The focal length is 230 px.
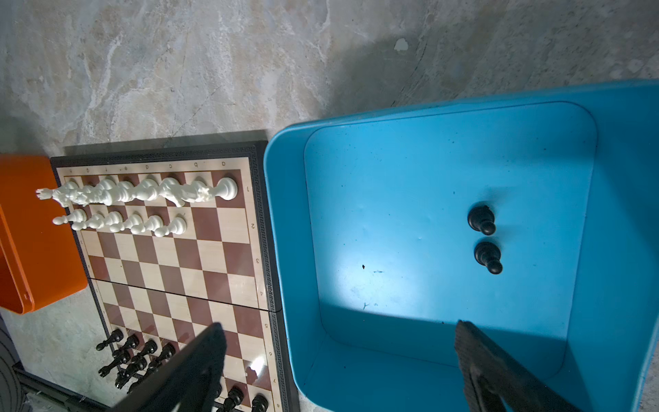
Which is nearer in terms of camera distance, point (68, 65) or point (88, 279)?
point (68, 65)

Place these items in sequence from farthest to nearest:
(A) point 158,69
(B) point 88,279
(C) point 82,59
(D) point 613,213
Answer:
1. (B) point 88,279
2. (C) point 82,59
3. (A) point 158,69
4. (D) point 613,213

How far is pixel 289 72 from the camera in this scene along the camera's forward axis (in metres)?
0.179

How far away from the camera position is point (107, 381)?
39.1 centimetres

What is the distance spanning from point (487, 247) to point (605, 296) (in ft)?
0.187

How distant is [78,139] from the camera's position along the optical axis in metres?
0.273

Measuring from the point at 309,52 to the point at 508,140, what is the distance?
146 mm

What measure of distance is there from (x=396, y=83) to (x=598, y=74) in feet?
0.354

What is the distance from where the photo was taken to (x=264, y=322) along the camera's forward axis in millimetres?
225

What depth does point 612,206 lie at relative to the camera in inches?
4.70

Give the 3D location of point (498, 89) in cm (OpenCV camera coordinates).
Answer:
(9.7, -6.5, 14.2)

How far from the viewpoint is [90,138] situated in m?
0.266

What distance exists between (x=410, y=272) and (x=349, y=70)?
148 millimetres

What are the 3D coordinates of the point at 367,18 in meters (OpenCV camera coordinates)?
(0.019, -0.115, 0.155)

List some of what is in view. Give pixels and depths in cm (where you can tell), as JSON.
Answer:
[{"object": "blue tray", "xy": [281, 250], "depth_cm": 15.1}, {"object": "orange tray", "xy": [32, 250]}]

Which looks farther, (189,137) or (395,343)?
(189,137)

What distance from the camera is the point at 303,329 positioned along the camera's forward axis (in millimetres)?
183

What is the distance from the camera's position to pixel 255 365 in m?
0.243
